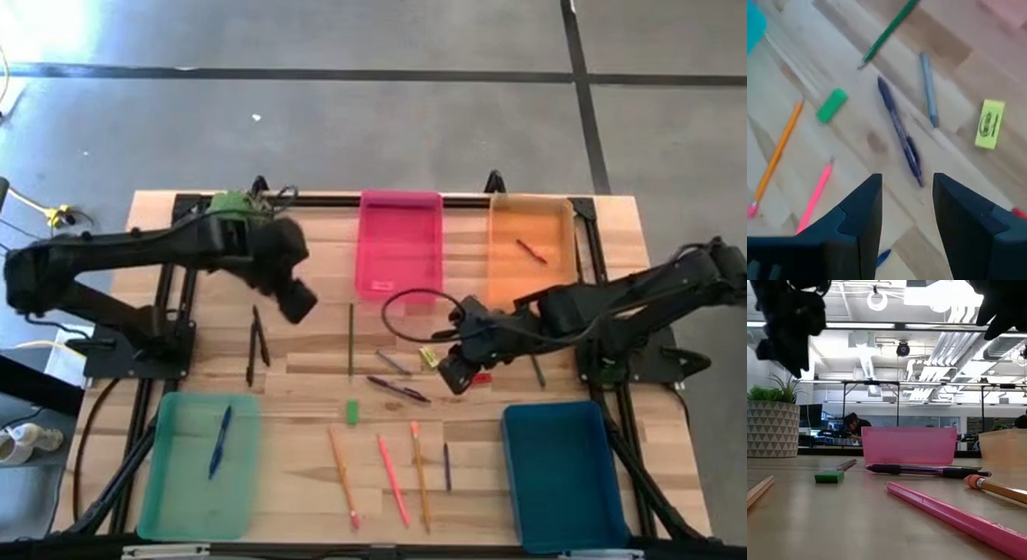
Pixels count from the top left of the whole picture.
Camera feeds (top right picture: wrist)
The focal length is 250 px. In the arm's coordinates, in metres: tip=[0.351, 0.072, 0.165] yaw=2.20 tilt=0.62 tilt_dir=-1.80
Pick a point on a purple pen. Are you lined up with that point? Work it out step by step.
Purple pen: pixel (902, 139)
Spot straight below the gripper: (967, 173)
Error right in the image ≈ -0.069 m
Error up in the image ≈ 0.038 m
Image right, in the arm's axes = (cos(yaw), sin(yaw)) = (cos(2.20), sin(2.20)) = (-0.589, 0.808)
Image up, in the arm's axes = (-sin(yaw), cos(yaw)) = (-0.808, -0.589)
Move = error right * image right + error up * image up = -0.069 * (-0.589, 0.808) + 0.038 * (-0.808, -0.589) = (0.010, -0.078) m
Target = tip + move = (0.351, 0.072) + (0.010, -0.078) = (0.361, -0.006) m
Length of the move = sqrt(0.010^2 + (-0.078)^2) = 0.079 m
Lined up (within 0.02 m)? 0.079 >= 0.02, so no
